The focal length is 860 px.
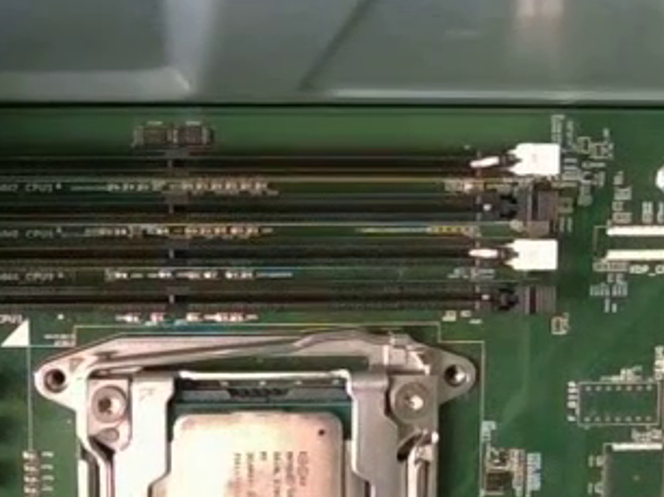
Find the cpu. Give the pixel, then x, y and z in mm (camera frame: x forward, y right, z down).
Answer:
(254,489), at (196, -18, 56)

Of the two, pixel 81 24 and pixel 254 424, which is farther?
pixel 254 424

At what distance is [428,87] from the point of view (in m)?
0.196

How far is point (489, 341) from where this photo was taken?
21.2 centimetres

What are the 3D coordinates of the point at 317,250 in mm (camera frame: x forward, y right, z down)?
(203, -4, 1)

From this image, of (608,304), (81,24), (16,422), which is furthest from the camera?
(608,304)

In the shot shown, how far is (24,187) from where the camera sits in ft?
0.632

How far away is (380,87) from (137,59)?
0.054 metres

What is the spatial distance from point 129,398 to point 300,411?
0.131 ft

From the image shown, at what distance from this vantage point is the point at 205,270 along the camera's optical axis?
0.199m

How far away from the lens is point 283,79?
6.92 inches

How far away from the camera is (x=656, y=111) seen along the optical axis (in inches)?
8.58

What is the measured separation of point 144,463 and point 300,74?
0.094 metres

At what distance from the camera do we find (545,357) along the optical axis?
21.5cm

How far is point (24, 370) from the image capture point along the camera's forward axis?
0.638ft

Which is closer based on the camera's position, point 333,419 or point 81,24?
point 81,24

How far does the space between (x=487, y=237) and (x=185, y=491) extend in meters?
0.092

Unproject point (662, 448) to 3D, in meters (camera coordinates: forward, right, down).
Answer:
(0.220, 0.081, 0.049)
